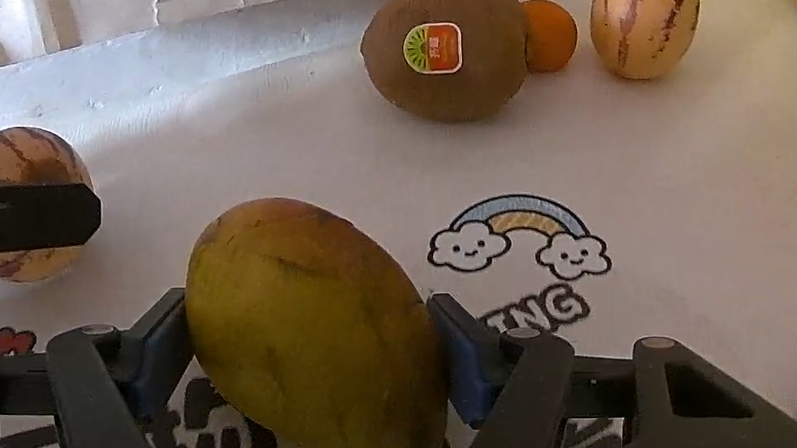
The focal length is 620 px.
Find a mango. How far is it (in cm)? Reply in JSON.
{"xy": [311, 331], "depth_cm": 10.8}
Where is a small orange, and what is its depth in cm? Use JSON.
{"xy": [554, 33], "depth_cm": 24.3}
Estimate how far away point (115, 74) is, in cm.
26.3
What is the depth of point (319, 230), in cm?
11.9
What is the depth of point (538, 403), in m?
0.07
